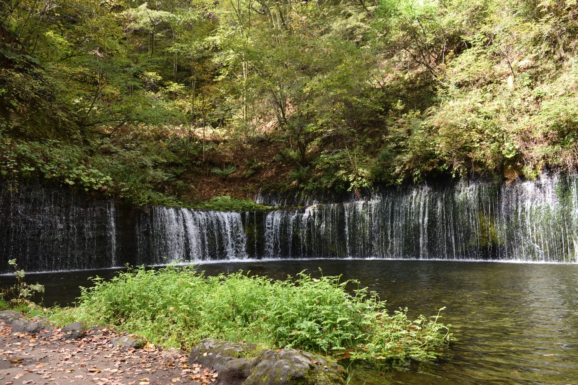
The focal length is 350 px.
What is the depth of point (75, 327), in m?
4.75
